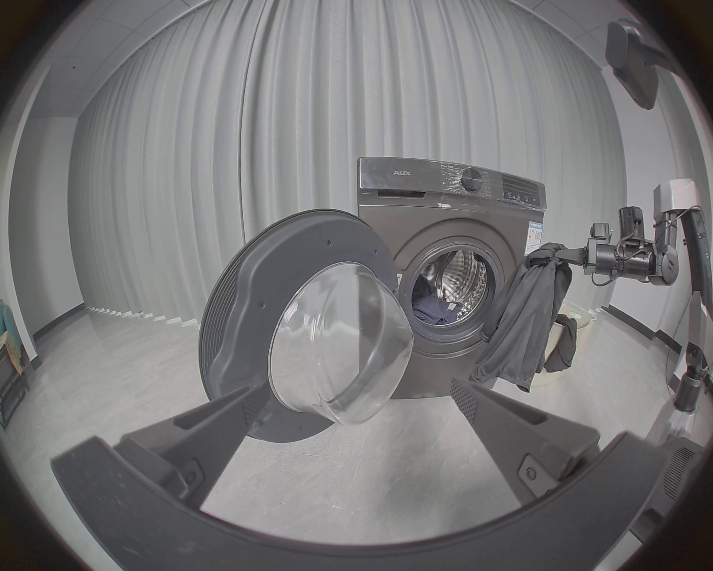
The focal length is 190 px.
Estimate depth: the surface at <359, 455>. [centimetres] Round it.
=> 50
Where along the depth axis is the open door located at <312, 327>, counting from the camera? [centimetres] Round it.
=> 25
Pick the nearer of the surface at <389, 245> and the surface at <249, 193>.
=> surface at <389, 245>
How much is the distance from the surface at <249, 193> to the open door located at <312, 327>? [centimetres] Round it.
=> 100
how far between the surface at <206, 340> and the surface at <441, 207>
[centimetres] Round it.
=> 55
